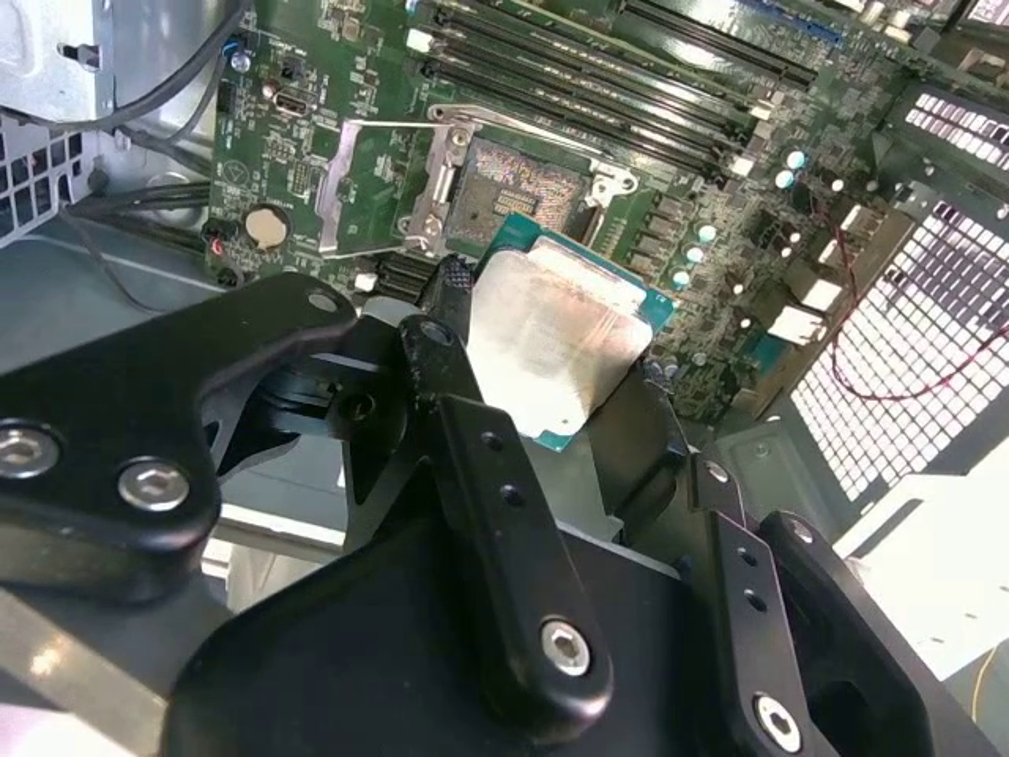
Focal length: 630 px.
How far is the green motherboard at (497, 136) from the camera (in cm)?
29.0
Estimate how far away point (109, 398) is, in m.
0.068
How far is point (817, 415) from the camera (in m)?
0.299
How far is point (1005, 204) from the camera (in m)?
0.229
